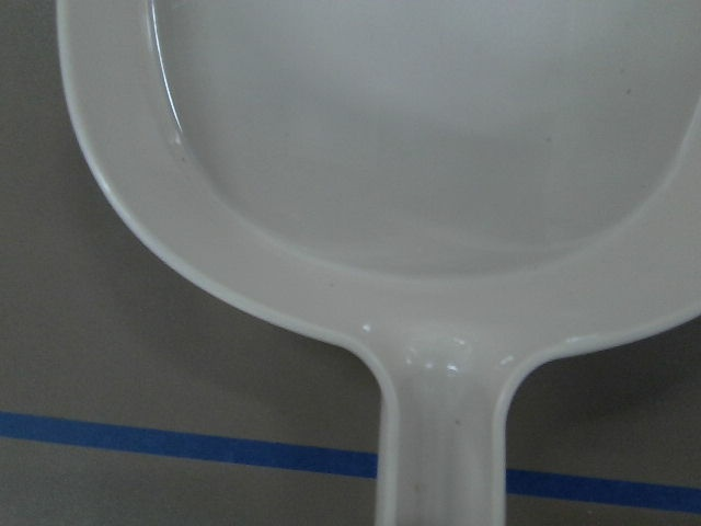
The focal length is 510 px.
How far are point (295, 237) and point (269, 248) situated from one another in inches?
0.40

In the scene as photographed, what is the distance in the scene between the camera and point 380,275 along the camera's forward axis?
0.609 ft

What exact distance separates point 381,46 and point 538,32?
0.06 m

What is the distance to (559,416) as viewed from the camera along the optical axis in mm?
194

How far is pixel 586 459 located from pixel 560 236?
0.285 ft

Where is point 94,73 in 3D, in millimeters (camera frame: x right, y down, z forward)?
(-88, -66, 175)

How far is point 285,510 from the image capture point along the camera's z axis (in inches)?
7.77

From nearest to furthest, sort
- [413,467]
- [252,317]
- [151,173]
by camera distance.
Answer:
[413,467]
[151,173]
[252,317]

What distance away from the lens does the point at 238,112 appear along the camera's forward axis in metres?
0.18

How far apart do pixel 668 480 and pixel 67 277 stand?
0.24 metres

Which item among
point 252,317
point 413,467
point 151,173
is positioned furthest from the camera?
point 252,317

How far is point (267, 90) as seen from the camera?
0.18 metres

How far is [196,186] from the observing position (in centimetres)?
18.3

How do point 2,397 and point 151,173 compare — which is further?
point 2,397

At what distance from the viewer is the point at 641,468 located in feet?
0.64

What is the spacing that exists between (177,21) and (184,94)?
0.085 feet

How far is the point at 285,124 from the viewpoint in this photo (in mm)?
185

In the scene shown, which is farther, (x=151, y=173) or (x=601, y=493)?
(x=601, y=493)

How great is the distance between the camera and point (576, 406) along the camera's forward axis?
19.4 centimetres

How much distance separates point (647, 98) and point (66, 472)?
0.26 m

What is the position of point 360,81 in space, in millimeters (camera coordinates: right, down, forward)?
(4, -67, 184)

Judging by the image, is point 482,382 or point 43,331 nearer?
point 482,382

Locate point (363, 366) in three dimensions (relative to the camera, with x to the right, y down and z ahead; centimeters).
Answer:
(0.5, 3.8, 19.3)
